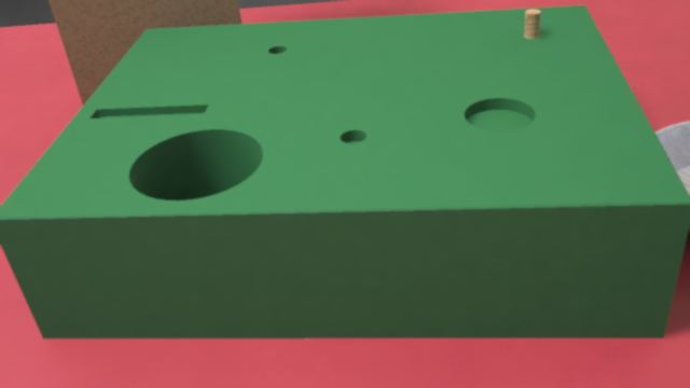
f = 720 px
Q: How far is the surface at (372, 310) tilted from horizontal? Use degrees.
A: ~90 deg
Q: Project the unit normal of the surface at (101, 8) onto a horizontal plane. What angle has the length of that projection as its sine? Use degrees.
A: ~90 deg
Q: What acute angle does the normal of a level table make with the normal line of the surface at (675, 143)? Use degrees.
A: ~52 deg
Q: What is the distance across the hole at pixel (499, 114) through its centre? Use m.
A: ~0.02 m
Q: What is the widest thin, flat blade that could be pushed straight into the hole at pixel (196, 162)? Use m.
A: ~0.04 m
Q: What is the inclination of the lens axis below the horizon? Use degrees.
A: ~34 deg
